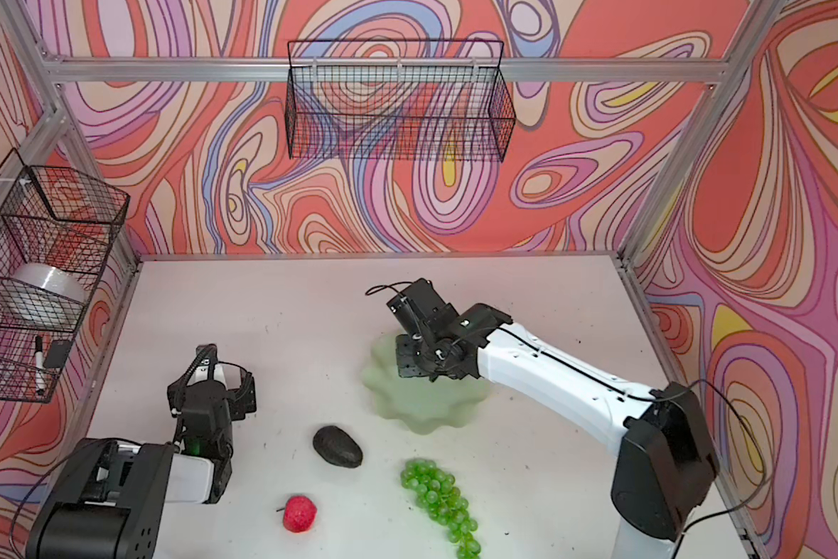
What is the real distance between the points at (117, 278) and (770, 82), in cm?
133.2
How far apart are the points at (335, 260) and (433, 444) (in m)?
0.53
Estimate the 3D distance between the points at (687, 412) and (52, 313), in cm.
79.3
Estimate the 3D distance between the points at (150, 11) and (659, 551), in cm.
104.4
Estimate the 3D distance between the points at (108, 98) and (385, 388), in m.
0.75
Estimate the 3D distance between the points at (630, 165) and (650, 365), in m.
0.42
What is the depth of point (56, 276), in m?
0.75
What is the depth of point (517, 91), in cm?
98.7
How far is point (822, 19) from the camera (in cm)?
76.2
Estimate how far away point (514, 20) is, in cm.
89.0
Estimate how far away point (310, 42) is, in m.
0.91
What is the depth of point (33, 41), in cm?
86.0
